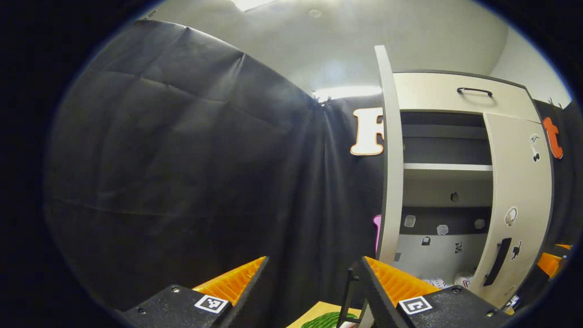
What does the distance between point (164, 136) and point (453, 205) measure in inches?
36.42

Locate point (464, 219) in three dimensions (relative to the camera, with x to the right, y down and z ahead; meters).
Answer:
(0.612, 0.211, 0.400)

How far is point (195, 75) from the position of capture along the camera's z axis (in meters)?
0.427

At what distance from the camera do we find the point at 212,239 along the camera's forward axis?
44.2 centimetres

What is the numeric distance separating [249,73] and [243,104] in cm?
15.1

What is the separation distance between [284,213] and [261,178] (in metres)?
0.197

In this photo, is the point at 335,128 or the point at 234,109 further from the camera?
the point at 335,128

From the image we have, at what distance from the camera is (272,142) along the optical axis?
0.679 m

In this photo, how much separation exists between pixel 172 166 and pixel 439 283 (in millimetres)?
855

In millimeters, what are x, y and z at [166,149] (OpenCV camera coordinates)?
(-312, -48, 375)

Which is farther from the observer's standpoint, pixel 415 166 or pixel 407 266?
pixel 407 266

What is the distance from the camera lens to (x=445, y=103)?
1.047ft

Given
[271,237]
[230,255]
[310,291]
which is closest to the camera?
[230,255]

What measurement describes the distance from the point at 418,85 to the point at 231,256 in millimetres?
796

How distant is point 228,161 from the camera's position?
1.717 feet

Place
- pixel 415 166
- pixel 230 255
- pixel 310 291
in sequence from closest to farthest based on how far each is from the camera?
pixel 415 166
pixel 230 255
pixel 310 291

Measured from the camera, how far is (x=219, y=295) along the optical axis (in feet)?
0.235

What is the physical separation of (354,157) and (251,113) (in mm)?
562

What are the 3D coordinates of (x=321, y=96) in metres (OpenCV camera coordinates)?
(0.172, -0.488, 1.065)

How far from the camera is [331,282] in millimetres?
815

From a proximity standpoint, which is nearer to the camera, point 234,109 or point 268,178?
point 234,109

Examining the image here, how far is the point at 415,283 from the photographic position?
0.223 ft

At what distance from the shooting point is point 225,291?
0.252 ft
